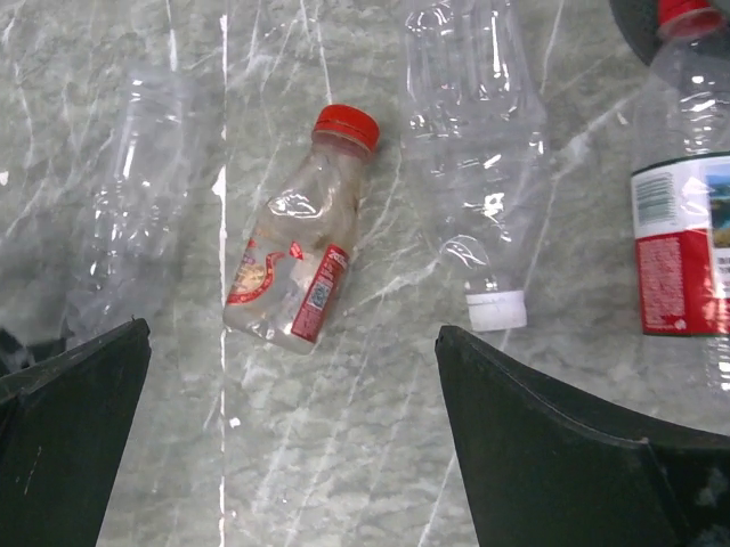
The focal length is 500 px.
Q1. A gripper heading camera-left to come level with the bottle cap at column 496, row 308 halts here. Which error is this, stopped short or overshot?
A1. overshot

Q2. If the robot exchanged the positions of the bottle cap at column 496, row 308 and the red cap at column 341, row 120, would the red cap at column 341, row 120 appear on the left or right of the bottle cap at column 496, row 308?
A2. right

